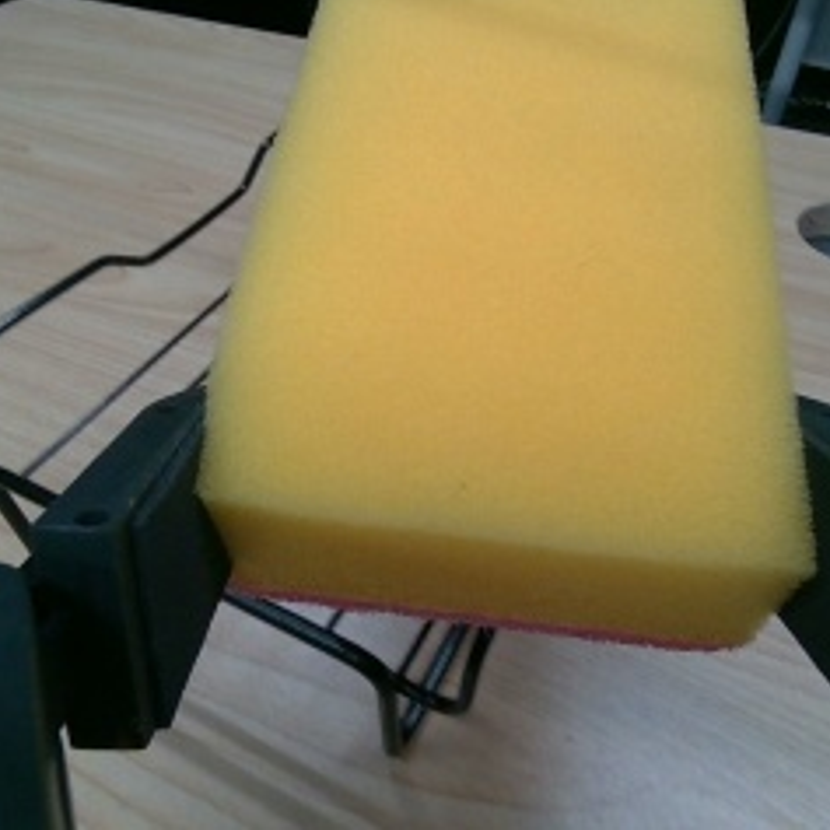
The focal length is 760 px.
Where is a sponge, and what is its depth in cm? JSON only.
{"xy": [502, 453], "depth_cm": 8.0}
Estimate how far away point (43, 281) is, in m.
0.296
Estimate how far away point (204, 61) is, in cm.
44.4
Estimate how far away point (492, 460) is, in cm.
7.9
